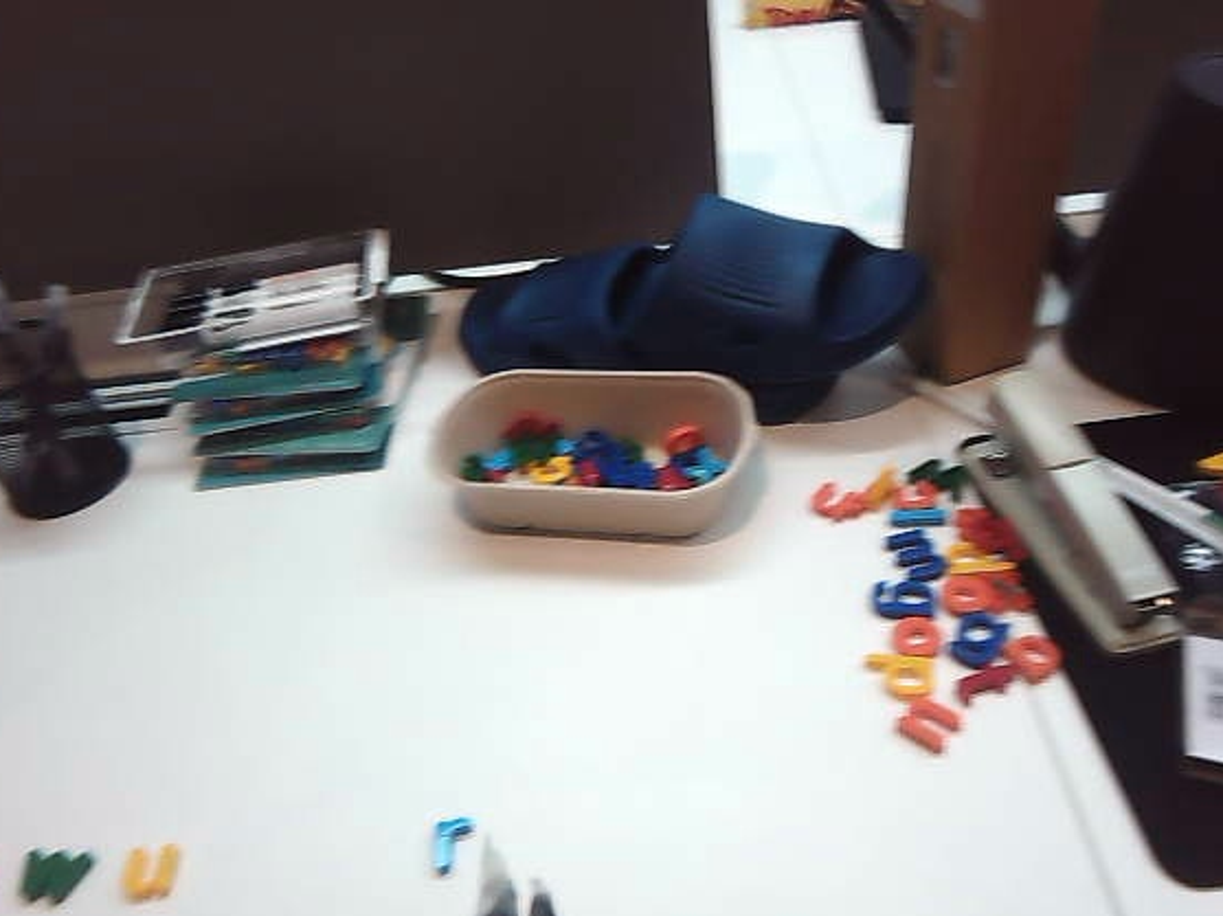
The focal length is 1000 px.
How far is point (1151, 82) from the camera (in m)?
0.71
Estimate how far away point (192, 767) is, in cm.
49.9
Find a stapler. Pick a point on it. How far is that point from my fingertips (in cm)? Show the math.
Where the fingertips would meet: at (518, 913), depth ≈ 9.6 cm
Stapler: at (1035, 471), depth ≈ 51.8 cm
Ahead = object depth - fingertip depth = 51.8 - 9.6 = 42.2 cm
Right of the fingertips ≈ 22.8 cm
Down from the fingertips ≈ -6.5 cm
Distance = sqrt(ahead^2 + right^2 + down^2) = sqrt(42.2^2 + 22.8^2 + (-6.5)^2) = 48.4 cm
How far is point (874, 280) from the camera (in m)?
0.61
